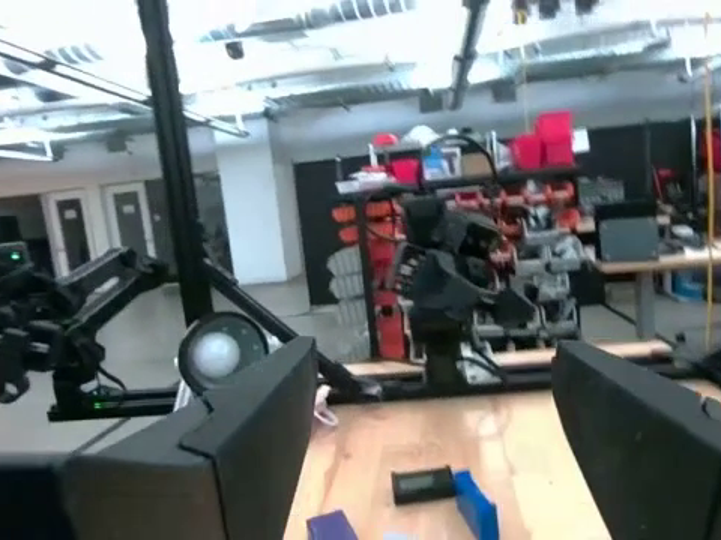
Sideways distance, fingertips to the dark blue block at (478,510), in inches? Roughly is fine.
right: 3
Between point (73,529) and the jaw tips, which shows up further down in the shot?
point (73,529)
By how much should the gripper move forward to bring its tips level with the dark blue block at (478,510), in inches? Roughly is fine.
8
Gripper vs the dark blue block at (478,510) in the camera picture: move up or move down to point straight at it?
down
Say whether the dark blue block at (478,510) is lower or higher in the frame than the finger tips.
lower
